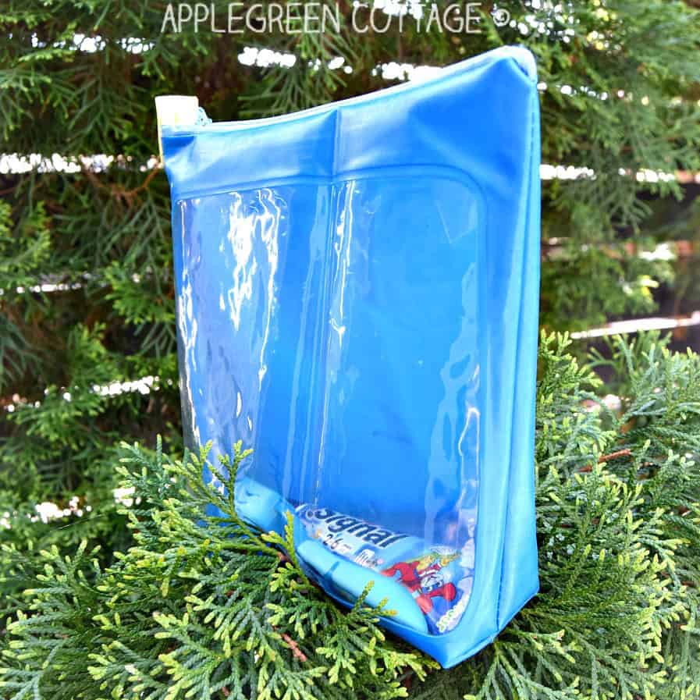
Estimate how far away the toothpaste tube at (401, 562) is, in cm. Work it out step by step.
Opposite edges: (295, 516), (474, 554)
Real size ≈ 9.8 cm
Size in the image = √((474 - 295)² + (554 - 516)²) = 183 px
Focal length ≈ 650 px
Distance from the camera = focal length · real size / size in the image = 650 · 9.8 / 183 = 34.8 cm
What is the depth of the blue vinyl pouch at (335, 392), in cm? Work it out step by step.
Opposite edges: (396, 85), (447, 669)
Real size ≈ 30.9 cm
Size in the image = √((447 - 396)² + (669 - 85)²) = 586 px
Distance from the camera = focal length · real size / size in the image = 650 · 30.9 / 586 = 34.3 cm
